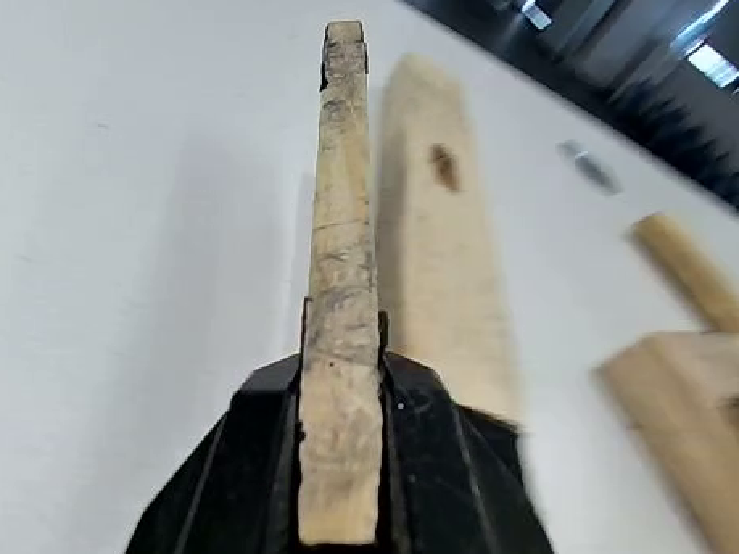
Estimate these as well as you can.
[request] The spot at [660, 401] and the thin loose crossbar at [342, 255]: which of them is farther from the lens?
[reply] spot at [660, 401]
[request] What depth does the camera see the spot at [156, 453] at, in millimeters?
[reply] 95
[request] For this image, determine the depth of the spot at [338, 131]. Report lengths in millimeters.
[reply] 126
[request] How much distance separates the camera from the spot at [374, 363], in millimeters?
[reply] 77
